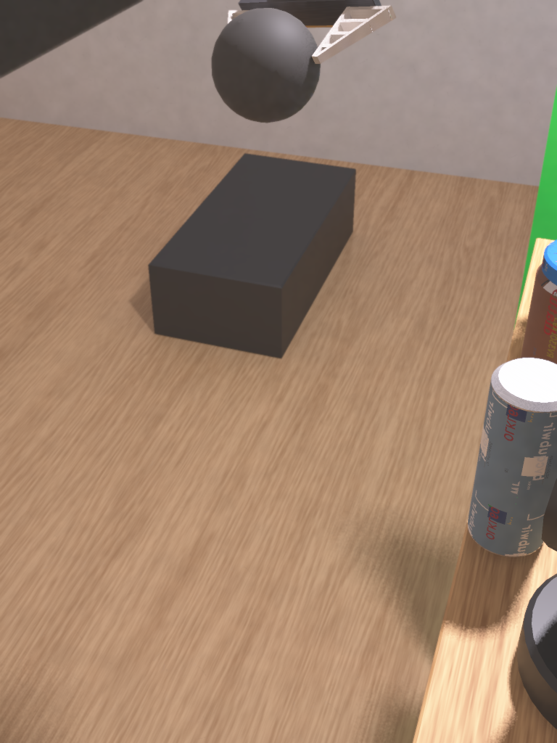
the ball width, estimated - 7.2 cm
